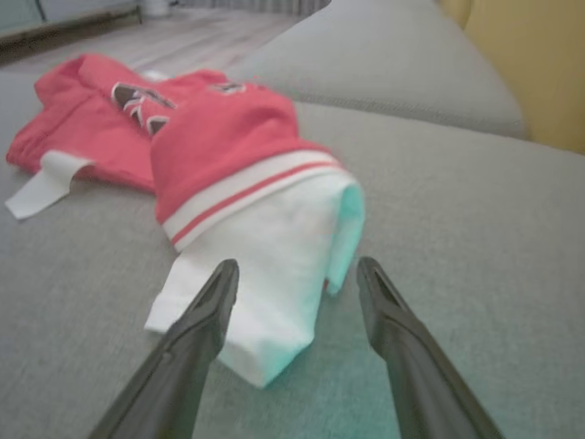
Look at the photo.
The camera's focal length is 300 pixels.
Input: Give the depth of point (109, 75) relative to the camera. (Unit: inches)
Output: 12.0in
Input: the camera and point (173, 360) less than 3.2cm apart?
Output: No
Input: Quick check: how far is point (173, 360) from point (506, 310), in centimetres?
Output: 16.3cm
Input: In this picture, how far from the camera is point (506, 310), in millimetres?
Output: 151mm
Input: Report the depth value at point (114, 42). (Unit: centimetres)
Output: 212.8cm
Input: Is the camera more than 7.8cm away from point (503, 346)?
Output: Yes
